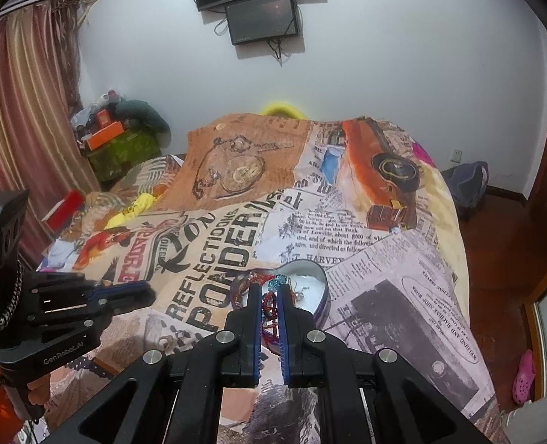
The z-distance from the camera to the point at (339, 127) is 72.7 cm.
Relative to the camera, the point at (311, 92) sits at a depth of 121.5 cm.
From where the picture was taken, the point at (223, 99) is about 135.1 cm away.
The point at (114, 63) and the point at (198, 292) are 206.1 cm apart.
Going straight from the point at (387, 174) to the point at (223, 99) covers 121.9 cm.
